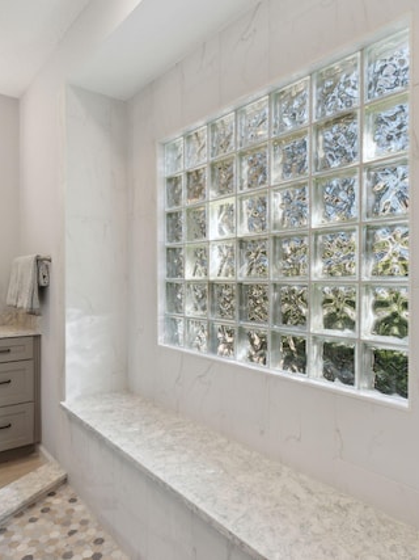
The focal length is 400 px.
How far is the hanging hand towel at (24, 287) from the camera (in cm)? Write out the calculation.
Edge pixels: (25, 255), (24, 313)
Actual size ≈ 37.0 cm
Size in pixels = √((25 − 24)² + (313 − 255)²) = 58 px
Depth = focal length × actual size / size in pixels = 400 × 37.0 / 58 = 255.2 cm
